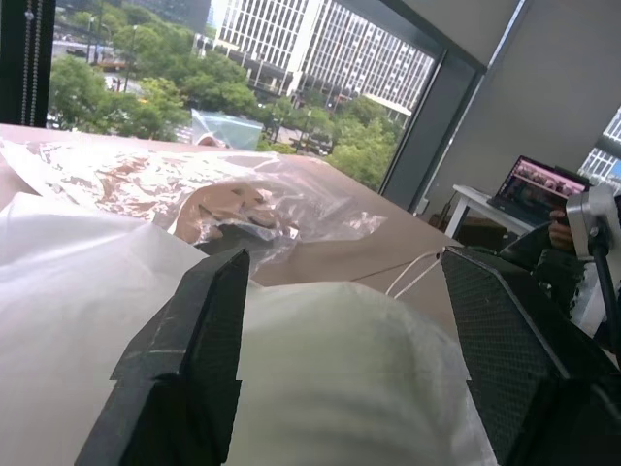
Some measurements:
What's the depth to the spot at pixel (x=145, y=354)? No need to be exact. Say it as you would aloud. sixty-two millimetres
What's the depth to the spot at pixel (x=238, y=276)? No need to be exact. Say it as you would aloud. ninety-two millimetres
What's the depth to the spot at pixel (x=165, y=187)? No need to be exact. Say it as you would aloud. three hundred fifty-one millimetres
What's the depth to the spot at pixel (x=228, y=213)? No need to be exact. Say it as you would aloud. three hundred sixty-nine millimetres
